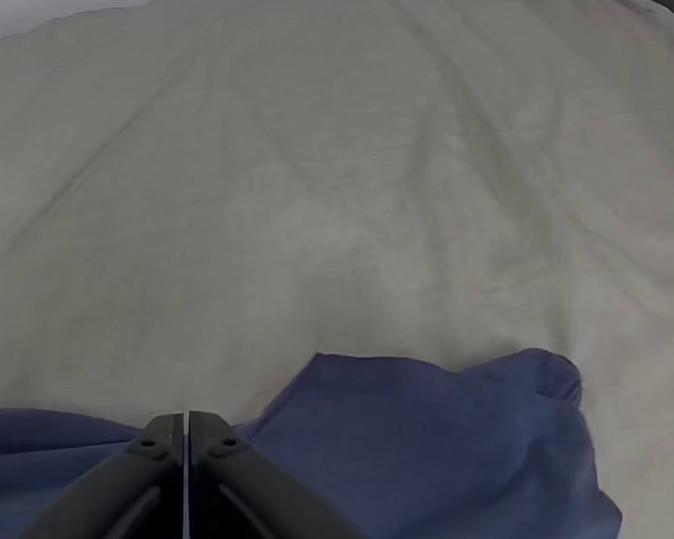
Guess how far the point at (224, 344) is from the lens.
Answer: 0.261 m.
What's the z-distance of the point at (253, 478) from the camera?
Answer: 0.075 m.
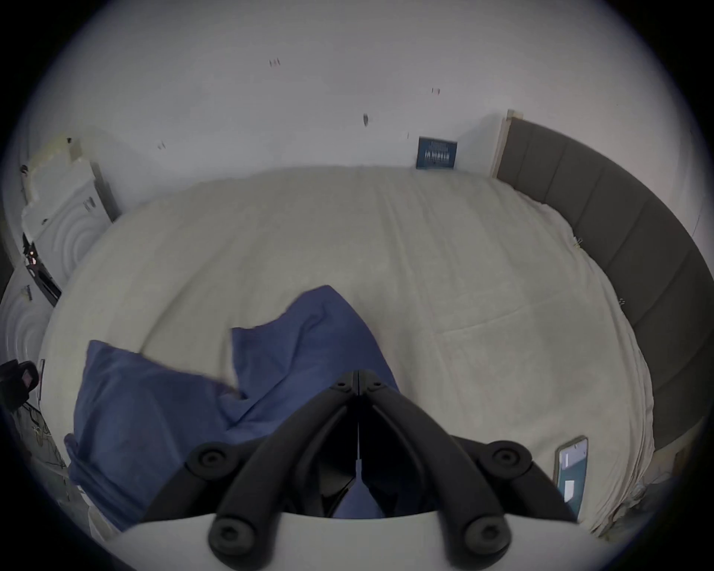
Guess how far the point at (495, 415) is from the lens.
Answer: 0.174 m.
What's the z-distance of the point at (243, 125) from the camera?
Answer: 0.611 m.
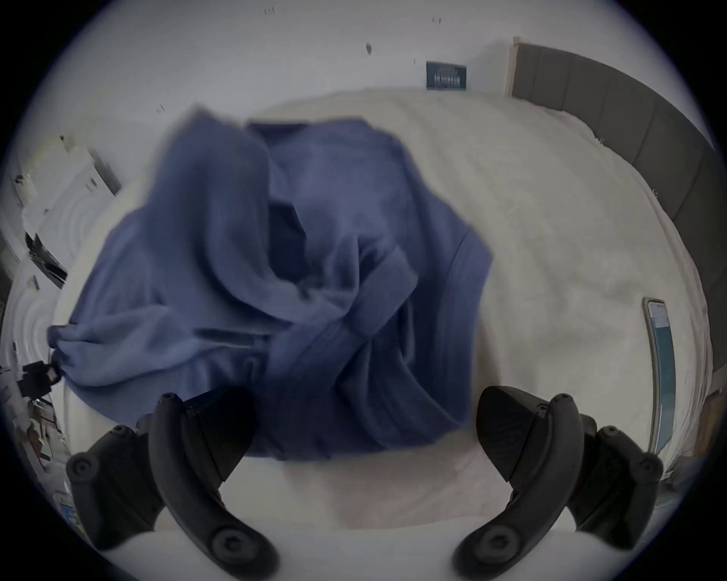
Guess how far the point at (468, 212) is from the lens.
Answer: 0.135 m.
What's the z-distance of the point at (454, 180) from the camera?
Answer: 0.155 m.
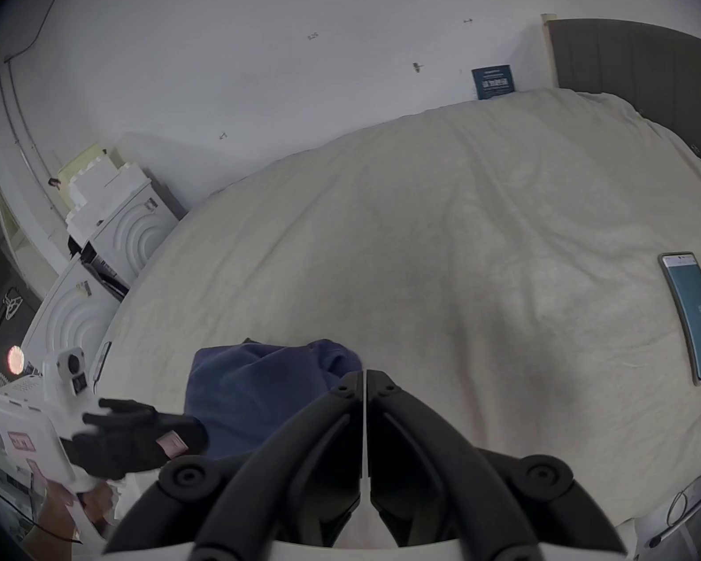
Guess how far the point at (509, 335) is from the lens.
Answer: 0.201 m.
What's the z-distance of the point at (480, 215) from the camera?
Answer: 0.308 m.
